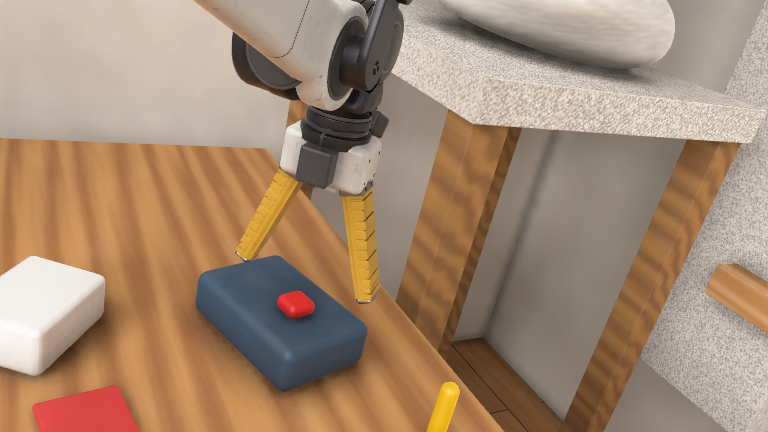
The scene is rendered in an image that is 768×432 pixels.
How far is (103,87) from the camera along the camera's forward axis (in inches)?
50.44

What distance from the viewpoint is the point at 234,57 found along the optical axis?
0.49m

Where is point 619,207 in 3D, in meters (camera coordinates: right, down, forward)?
(0.618, -0.022, 1.723)

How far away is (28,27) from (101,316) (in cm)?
71.0

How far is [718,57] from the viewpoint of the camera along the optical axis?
1.48 m

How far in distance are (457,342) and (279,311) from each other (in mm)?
1510

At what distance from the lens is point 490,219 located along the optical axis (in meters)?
1.69

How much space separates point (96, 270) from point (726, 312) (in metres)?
1.12

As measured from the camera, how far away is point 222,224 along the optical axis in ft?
3.23

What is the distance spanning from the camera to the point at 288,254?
3.114ft

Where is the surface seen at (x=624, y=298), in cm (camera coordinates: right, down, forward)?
(46.3, 15.9, 126.5)

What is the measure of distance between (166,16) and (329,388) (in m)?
0.88

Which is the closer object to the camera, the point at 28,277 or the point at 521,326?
the point at 28,277

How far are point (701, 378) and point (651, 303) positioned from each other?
22.4 cm

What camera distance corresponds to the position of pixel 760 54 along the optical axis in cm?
120.3

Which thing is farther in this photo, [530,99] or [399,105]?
[399,105]

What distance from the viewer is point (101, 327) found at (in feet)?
2.34

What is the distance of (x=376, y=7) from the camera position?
18.59 inches

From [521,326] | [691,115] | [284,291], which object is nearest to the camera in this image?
[284,291]

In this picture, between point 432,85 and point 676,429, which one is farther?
point 676,429

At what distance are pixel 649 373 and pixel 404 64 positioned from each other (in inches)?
44.61

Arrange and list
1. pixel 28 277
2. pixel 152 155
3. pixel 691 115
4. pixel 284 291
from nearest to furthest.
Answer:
pixel 28 277 → pixel 284 291 → pixel 691 115 → pixel 152 155

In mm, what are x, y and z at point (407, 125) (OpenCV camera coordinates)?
(59, -229, 1661)
